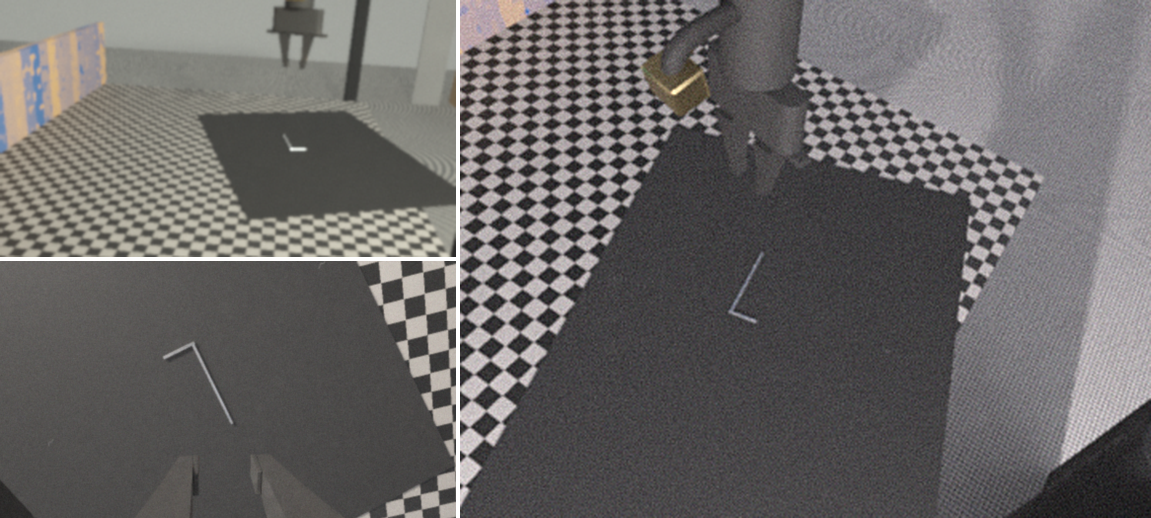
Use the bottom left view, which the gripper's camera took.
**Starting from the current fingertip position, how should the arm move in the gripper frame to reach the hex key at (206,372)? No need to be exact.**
0.00 m to the left; 0.01 m up; 0.15 m forward

